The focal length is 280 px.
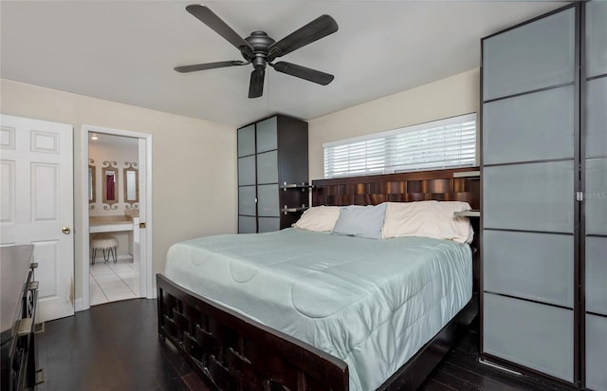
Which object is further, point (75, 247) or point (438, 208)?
point (75, 247)

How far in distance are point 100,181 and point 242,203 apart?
326 centimetres

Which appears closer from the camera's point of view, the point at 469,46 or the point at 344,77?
the point at 469,46

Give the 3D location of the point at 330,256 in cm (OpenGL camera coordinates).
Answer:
(19, -43, -195)

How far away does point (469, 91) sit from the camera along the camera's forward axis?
285cm

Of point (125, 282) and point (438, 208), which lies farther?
point (125, 282)

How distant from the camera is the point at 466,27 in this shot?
2.13 m

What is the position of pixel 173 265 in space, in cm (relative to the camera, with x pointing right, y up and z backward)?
(-112, -60, -239)

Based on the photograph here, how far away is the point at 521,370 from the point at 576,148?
1612 millimetres

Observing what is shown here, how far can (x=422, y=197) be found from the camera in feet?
10.4

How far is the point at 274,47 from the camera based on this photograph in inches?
76.1

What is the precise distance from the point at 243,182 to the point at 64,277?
258 centimetres

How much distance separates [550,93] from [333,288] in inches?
80.8

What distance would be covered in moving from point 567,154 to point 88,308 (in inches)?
191

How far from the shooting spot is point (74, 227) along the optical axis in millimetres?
3254

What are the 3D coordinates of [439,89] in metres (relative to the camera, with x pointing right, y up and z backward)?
(1.50, 1.16, -3.06)

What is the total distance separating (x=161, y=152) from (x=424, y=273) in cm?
370

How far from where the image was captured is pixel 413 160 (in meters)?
3.33

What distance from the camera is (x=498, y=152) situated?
2.16 m

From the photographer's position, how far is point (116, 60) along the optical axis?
8.27ft

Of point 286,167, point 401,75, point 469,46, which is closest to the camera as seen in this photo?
point 469,46

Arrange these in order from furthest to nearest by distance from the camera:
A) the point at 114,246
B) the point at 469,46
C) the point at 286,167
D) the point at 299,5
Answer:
the point at 114,246 → the point at 286,167 → the point at 469,46 → the point at 299,5

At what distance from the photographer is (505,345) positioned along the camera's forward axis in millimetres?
2109
